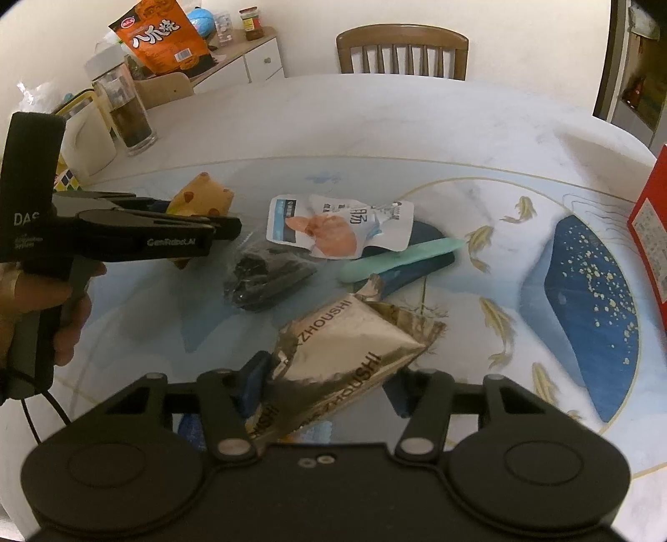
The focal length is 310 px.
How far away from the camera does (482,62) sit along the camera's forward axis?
80.6 cm

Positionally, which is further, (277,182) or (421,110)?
(421,110)

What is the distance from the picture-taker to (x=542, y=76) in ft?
2.469

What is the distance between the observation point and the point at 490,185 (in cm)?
25.9

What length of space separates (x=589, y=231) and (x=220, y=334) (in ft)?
1.094

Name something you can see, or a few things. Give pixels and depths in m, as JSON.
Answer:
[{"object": "worktop", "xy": [417, 124], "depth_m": 0.336}, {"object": "foil bag", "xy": [354, 338], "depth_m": 0.118}, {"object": "pouch", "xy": [340, 227], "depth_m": 0.227}]

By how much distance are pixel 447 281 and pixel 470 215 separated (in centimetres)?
7.6

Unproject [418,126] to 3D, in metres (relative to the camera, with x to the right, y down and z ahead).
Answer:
(0.111, -0.195, 0.333)

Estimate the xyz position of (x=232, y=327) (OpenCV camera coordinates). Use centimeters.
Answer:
(-6.6, 2.8, 20.6)

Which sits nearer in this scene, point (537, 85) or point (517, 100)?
point (517, 100)

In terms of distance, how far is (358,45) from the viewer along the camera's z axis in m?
0.796

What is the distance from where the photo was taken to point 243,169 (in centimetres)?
32.1

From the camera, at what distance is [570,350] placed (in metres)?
0.159

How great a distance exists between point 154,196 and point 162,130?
246mm

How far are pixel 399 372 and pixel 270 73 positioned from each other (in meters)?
1.164

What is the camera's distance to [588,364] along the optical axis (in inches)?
5.92

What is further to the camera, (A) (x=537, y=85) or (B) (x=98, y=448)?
(A) (x=537, y=85)

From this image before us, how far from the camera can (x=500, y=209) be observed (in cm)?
23.9
